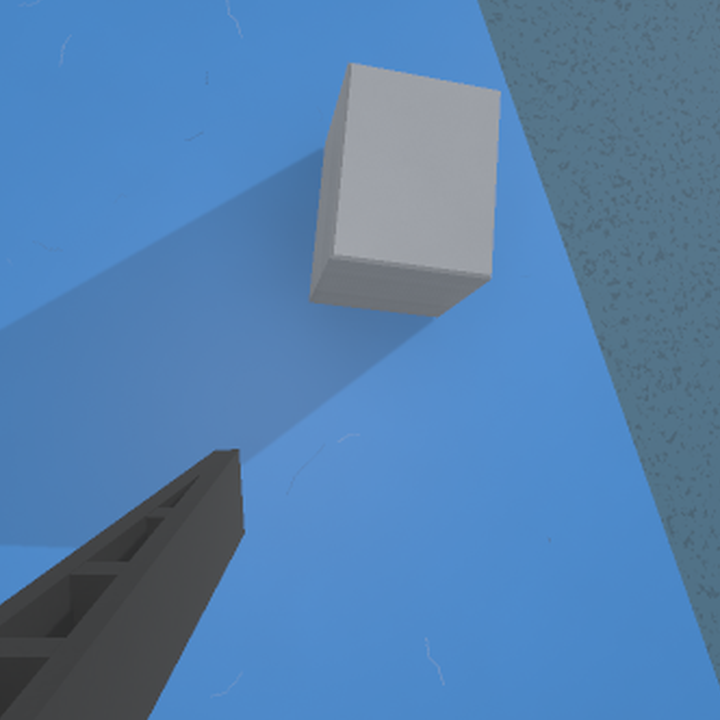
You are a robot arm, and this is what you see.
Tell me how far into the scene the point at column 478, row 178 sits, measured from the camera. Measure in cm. 21.1
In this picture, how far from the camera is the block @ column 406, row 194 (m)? 0.207
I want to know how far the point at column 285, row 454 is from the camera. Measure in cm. 25.3
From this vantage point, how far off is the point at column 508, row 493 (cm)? 26.3
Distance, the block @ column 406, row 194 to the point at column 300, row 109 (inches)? 3.3
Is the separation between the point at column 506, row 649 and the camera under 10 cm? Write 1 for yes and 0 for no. 0
